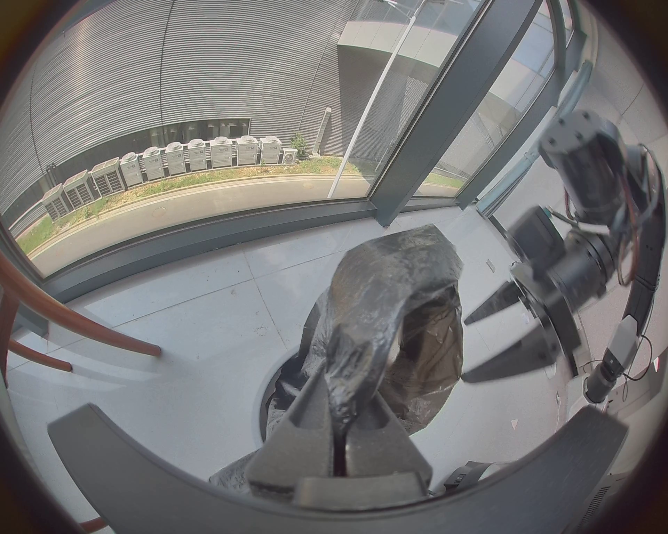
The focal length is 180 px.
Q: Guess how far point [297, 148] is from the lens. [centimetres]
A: about 48.2 cm
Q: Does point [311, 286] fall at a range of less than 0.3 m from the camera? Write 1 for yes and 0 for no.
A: 0
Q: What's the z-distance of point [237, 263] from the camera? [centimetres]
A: about 51.6 cm
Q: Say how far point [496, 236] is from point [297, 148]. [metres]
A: about 2.682 m
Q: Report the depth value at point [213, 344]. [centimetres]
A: about 37.5 cm
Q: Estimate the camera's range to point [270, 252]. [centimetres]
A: about 58.0 cm
